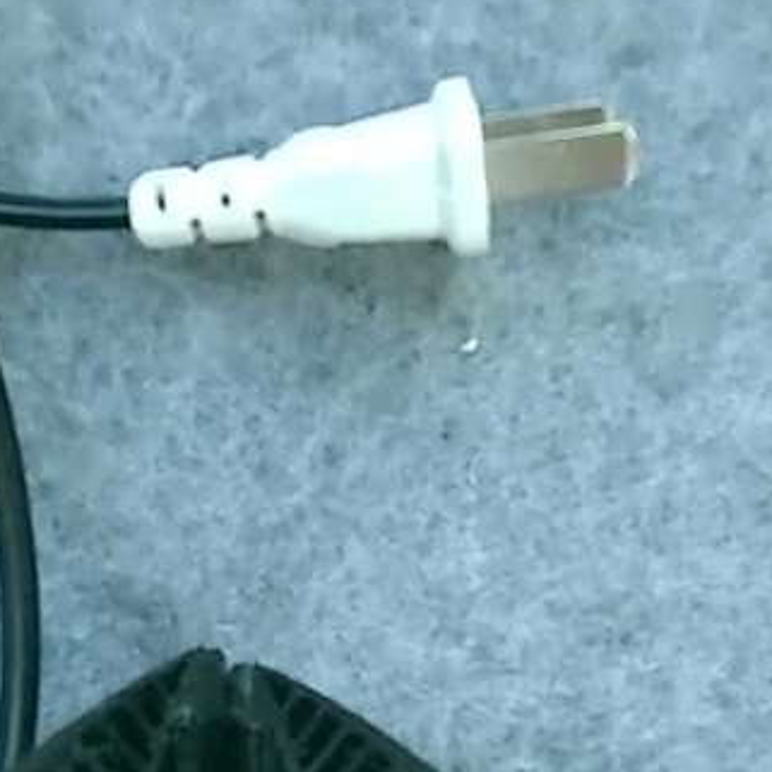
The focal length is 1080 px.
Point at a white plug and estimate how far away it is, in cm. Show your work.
Pixel: (414, 174)
Opposite edges: (218, 160), (636, 169)
Apparent size = sqrt((636 - 218)**2 + (169 - 160)**2) = 418 px
True size ~ 4.6 cm
Depth = focal length * true size / apparent size = 1080 * 4.6 / 418 = 11.9 cm
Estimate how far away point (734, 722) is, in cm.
14.5
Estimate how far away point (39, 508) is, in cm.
14.0
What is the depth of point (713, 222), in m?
0.136
